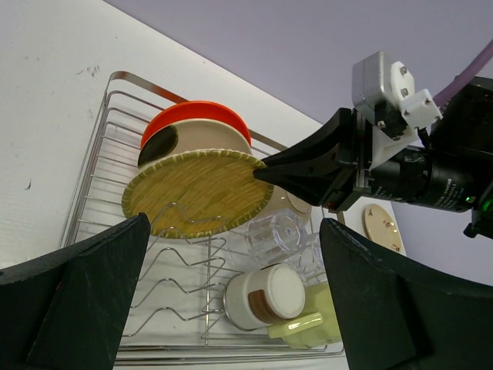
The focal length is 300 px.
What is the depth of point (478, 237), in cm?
75.3
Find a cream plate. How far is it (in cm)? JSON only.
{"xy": [380, 227], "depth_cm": 80.6}
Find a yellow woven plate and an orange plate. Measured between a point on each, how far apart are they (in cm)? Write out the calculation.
Yellow woven plate: at (211, 181), depth ≈ 34.4 cm
Orange plate: at (197, 108), depth ≈ 37.0 cm
Difference in the image plane ≈ 9.3 cm
Depth difference = 37.0 − 34.4 = 2.6 cm
Straight-line distance = √(difference in the image plane² + depth difference²) = √(9.3² + 2.6²) = 9.7 cm
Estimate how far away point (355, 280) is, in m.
0.102
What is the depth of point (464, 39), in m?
0.642
